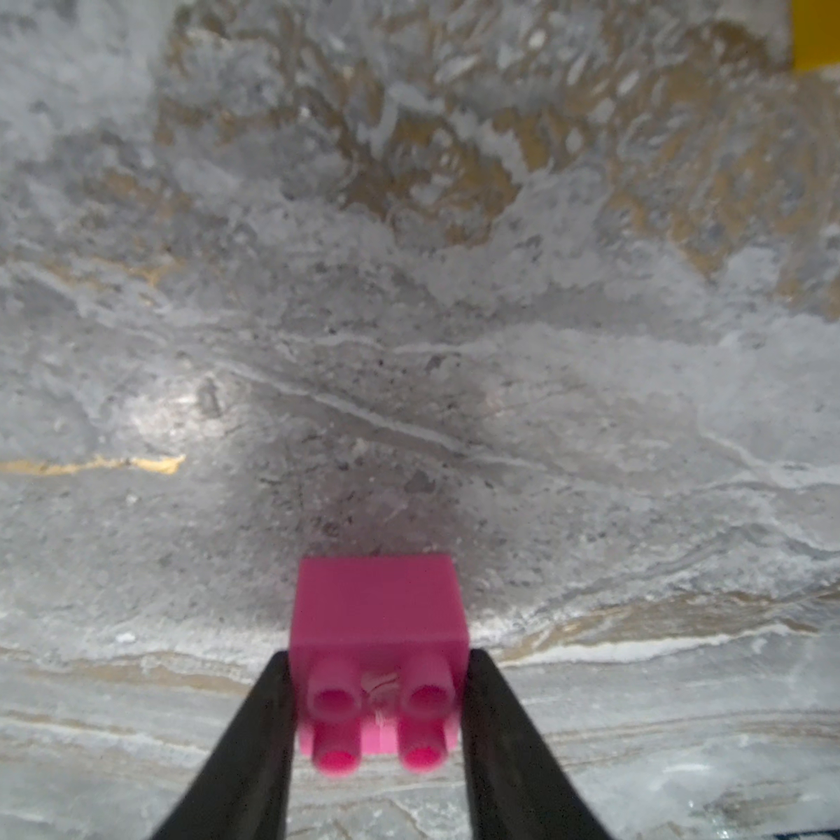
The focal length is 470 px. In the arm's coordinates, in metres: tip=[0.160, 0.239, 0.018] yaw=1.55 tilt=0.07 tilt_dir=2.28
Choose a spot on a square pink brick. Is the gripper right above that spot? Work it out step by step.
Square pink brick: pixel (376, 619)
Spot straight below the gripper: (387, 679)
Offset right in the image ≈ -0.002 m
Offset up in the image ≈ 0.018 m
Image right, in the arm's axes = (cos(yaw), sin(yaw)) = (cos(1.55), sin(1.55)) = (0.021, 1.000)
Image up, in the arm's axes = (-sin(yaw), cos(yaw)) = (-1.000, 0.021)
Move = offset right · image right + offset up · image up = -0.002 · (0.021, 1.000) + 0.018 · (-1.000, 0.021) = (-0.018, -0.002) m
New position = tip + move = (0.160, 0.239) + (-0.018, -0.002) = (0.142, 0.237) m
Distance to move = √((-0.018)² + (-0.002)²) = 0.018 m
Lined up (within 0.02 m)? 0.018 < 0.02, so yes
